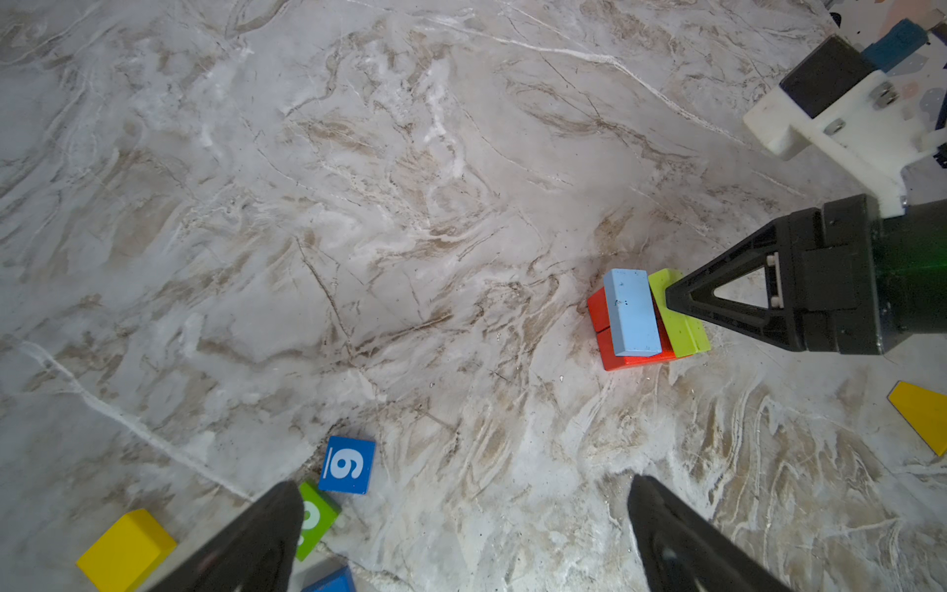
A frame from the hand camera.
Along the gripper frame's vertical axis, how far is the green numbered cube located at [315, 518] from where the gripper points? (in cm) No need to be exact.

The up/down move of the end effector in its own frame that lines it up with the green numbered cube located at [315, 518] is 11 centimeters down.

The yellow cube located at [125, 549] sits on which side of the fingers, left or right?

Relative to the gripper, the yellow cube located at [125, 549] is on the left.

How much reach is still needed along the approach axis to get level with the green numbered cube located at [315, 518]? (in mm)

The gripper's remaining advance to be level with the green numbered cube located at [315, 518] is 69 millimeters.

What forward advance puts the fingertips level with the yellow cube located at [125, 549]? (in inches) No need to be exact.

Along the tool axis, the yellow cube located at [125, 549] sits beyond the tool tip by 2 inches.

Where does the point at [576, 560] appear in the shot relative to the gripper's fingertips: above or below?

The point at [576, 560] appears below the gripper's fingertips in the shot.

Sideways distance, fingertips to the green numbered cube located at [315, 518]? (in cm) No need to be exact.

The side-to-side move that centers the gripper on the green numbered cube located at [315, 518] is 9 centimeters left.

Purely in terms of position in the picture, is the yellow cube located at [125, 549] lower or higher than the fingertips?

In the picture, the yellow cube located at [125, 549] appears lower than the fingertips.

